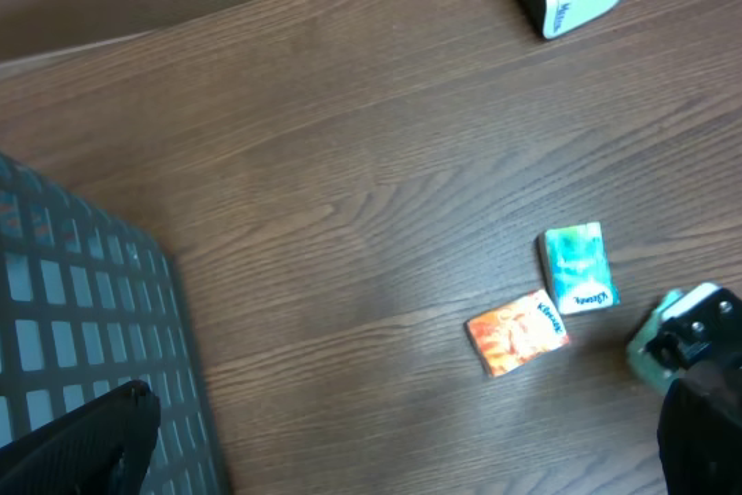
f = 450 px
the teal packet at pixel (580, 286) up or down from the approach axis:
Down.
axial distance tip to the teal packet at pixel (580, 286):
254 millimeters.
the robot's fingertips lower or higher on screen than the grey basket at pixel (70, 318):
Lower.
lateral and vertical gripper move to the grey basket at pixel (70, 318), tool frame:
185 millimeters left, then 75 millimeters down.
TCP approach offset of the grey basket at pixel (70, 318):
139 millimeters.
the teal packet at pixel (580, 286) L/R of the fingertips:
Right.
